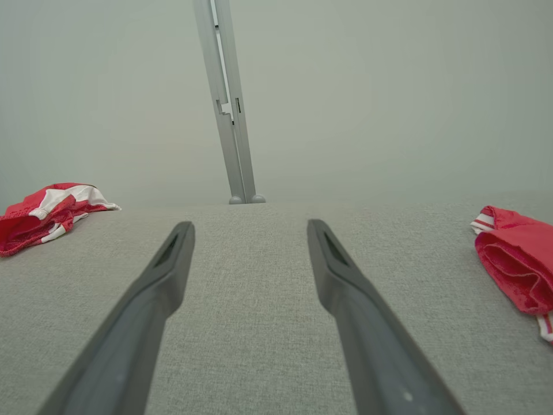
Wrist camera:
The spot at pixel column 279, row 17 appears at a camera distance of 23.4 in.
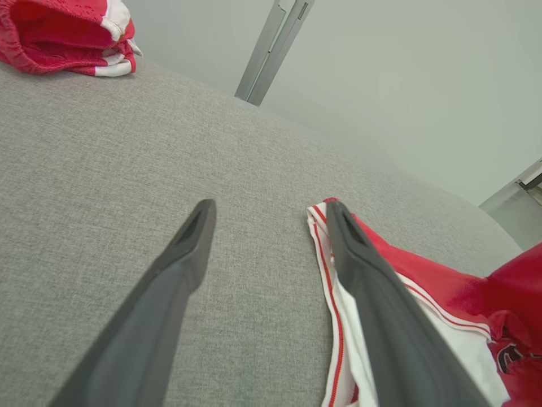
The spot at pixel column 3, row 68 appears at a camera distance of 8.5 in.
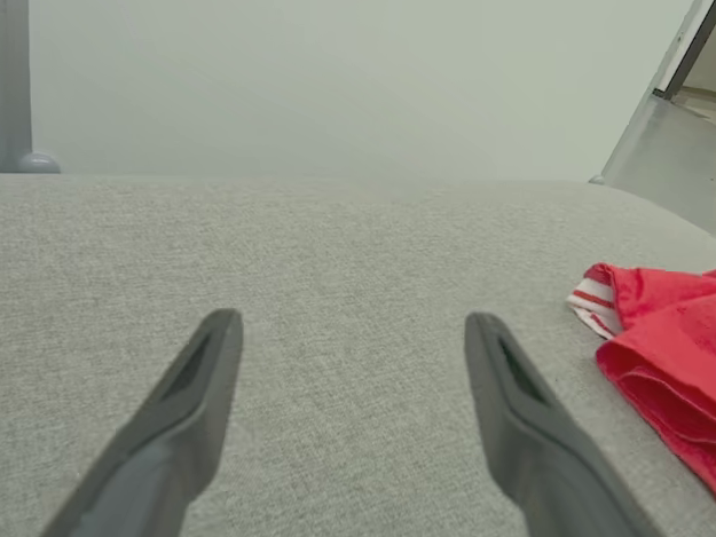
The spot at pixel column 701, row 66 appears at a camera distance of 151.8 in.
